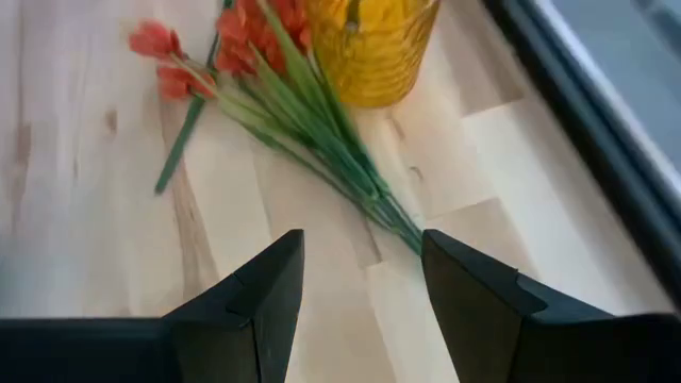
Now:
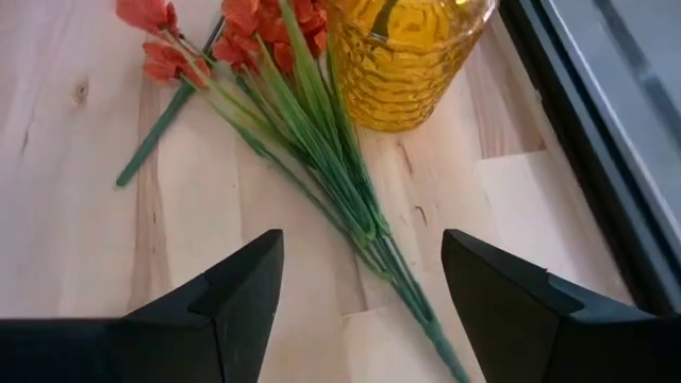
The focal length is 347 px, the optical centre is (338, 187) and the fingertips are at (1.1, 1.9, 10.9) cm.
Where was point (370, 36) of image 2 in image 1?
[345, 27]
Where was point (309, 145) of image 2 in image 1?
[310, 131]
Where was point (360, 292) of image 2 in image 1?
[374, 247]
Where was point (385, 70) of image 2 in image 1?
[361, 54]
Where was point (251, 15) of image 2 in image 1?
[241, 27]
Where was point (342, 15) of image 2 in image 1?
[316, 16]
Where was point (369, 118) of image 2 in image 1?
[359, 98]
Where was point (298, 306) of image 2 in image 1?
[323, 269]
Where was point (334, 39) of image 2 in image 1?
[315, 36]
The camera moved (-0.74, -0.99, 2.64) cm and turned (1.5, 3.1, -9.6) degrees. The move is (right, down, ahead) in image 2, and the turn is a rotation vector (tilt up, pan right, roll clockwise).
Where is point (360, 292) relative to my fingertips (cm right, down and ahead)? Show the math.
In image 1: (374, 247)
Lens distortion: small
Without the rotation = (374, 247) rotated by (-1.5, -3.1, 9.6) degrees = (344, 260)
Parallax in y = 260 - 292 = -32 px
Pixels from centre = 260 - 187 = 73 px
Depth = (focal length * move down - pixels from centre * move ahead) / parallax = (347 * (-0.99) - 73 * 2.64) / (-32) = (-343.53 - 192.72) / (-32) = -536.25 / (-32) = 16.8 cm
Right of the camera = (x - centre x) * depth / focal length = (360 - 338) * 16.8 / 347 = 1.1 cm
Down from the camera = (y - centre y) * depth / focal length = (292 - 187) * 16.8 / 347 = 5.1 cm
Offset = (right, down, depth) - fingertips = (1.1, 5.1, 16.8) - (1.1, 1.9, 10.9) = (0.0, 3.2, 5.9) cm
Is that point where the fingertips would close? no
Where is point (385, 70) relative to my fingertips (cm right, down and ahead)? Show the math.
In image 1: (361, 54)
Lens distortion: small
Without the rotation = (361, 54) rotated by (-1.5, -3.1, 9.6) degrees = (363, 69)
Parallax in x = 363 - 385 = -22 px
Pixels from centre = 363 - 338 = 25 px
Depth = (focal length * move right - pixels from centre * move ahead) / parallax = (347 * (-0.74) - 25 * 2.64) / (-22) = (-256.78 - 66) / (-22) = -322.78 / (-22) = 14.7 cm
Right of the camera = (x - centre x) * depth / focal length = (385 - 338) * 14.7 / 347 = 2.0 cm
Down from the camera = (y - centre y) * depth / focal length = (70 - 187) * 14.7 / 347 = -5.0 cm
Offset = (right, down, depth) - fingertips = (2.0, -5.0, 14.7) - (1.1, 1.9, 10.9) = (0.9, -6.9, 3.8) cm
Is that point where the fingertips would close? no
